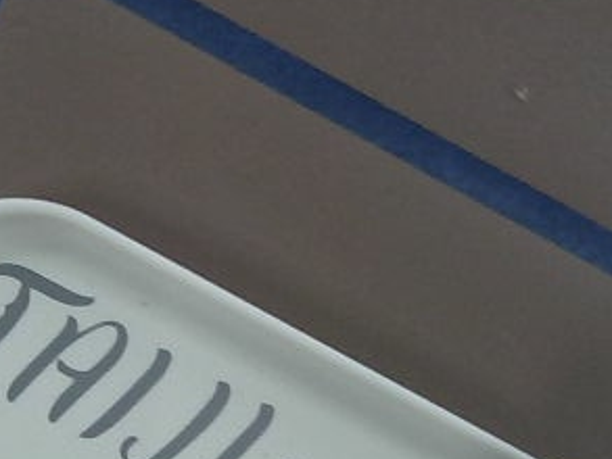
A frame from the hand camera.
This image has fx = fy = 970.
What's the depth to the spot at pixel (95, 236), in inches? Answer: 8.8 inches
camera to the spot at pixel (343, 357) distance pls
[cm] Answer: 23.4 centimeters
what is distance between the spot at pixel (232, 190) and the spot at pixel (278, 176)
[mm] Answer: 12 millimeters
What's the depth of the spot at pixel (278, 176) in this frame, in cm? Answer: 24.0 centimeters
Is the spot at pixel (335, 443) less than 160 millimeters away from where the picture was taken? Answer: No
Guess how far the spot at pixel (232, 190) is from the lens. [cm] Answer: 23.8 centimeters
